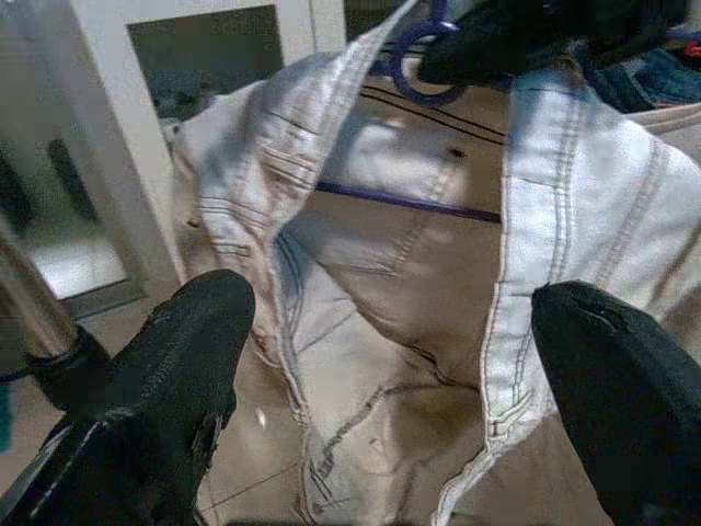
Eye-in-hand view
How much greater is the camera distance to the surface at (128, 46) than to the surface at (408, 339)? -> 0.241 m
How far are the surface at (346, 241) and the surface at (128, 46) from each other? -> 0.546 m
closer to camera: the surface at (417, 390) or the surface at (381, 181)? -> The surface at (381, 181)
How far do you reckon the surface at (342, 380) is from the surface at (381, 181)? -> 0.200 m
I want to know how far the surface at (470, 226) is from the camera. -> 0.284 m
